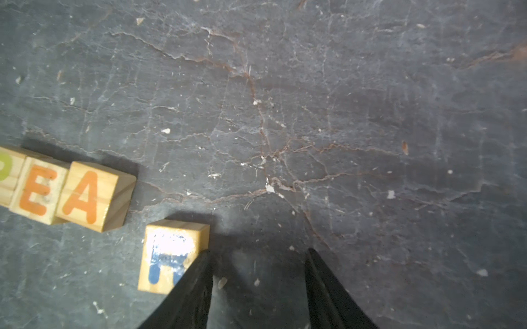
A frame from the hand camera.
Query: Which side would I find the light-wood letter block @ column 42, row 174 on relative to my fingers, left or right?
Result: left
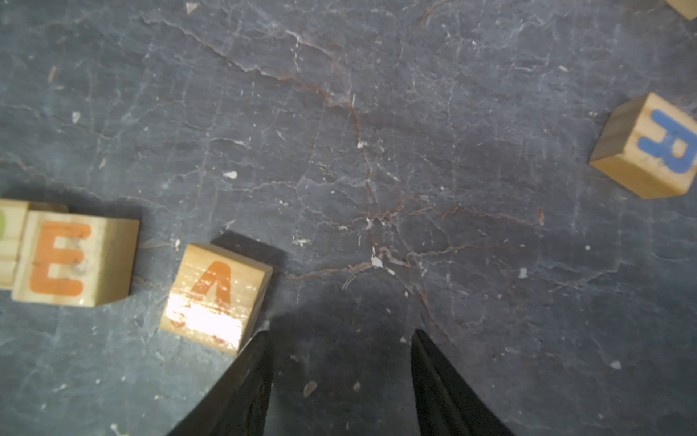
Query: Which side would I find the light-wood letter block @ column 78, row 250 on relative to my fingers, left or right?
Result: left
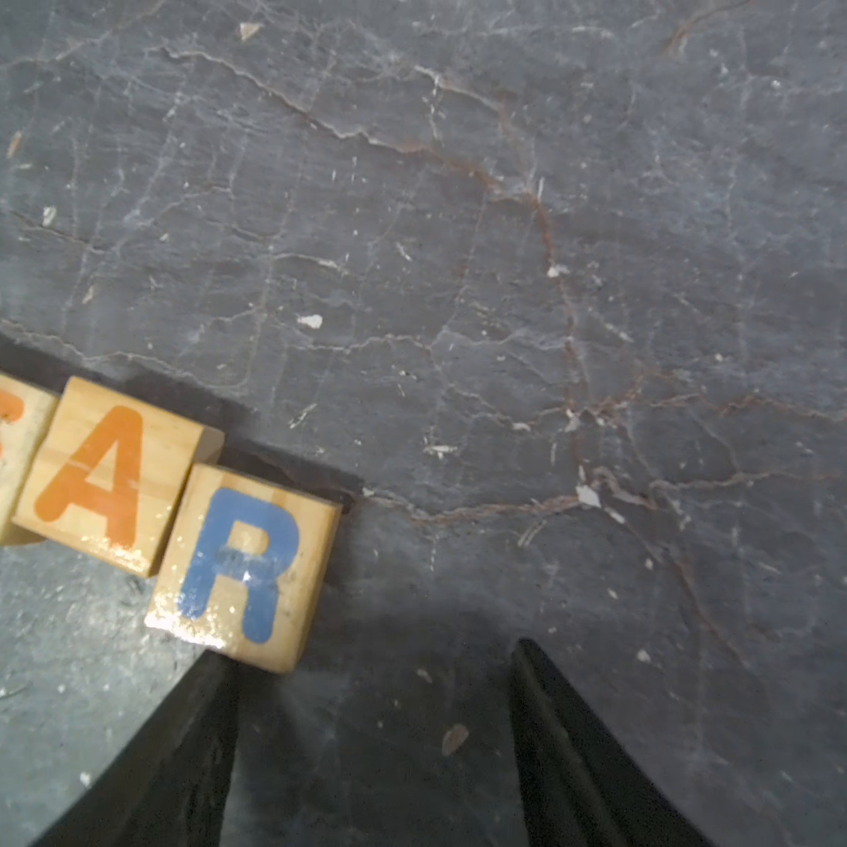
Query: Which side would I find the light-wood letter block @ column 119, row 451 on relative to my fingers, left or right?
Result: left
